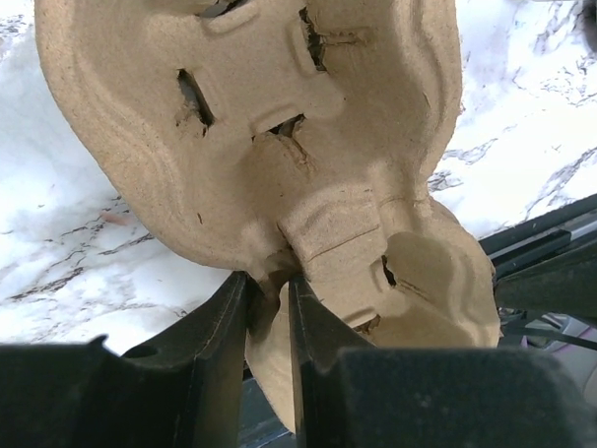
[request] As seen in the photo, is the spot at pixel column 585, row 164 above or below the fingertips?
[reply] above
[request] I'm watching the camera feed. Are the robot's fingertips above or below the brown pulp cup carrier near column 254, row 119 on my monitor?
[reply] below
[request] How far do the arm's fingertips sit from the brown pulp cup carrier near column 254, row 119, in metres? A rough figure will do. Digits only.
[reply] 0.06
